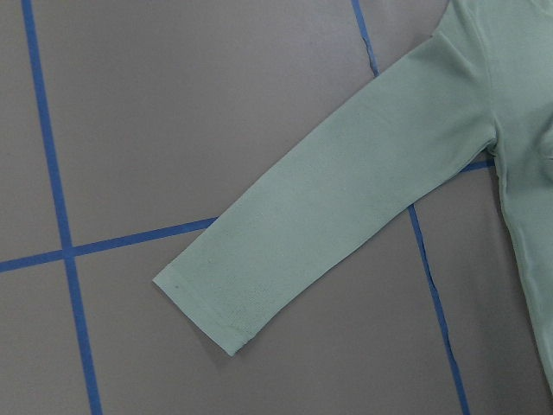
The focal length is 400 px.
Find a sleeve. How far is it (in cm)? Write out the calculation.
Position in the image: (419, 121)
Opposite edges: (306, 135), (386, 222)
Size in pixels = sqrt((386 - 306)**2 + (222 - 135)**2) = 118 px
Actual size ~ 14.7 cm
Distance = focal length * actual size / size in pixels = 400 * 14.7 / 118 = 49.8 cm
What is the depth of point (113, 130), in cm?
44.0
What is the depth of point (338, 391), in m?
0.454
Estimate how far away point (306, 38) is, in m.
0.516
